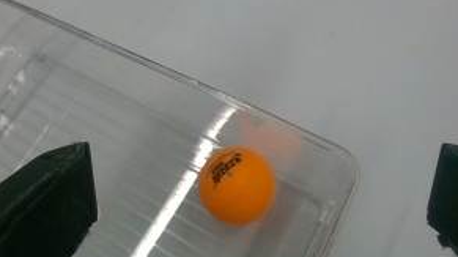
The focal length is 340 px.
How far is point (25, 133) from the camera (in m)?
0.249
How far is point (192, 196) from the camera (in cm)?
21.2
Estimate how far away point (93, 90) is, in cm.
25.2
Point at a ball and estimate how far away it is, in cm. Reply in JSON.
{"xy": [236, 185], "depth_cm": 16.5}
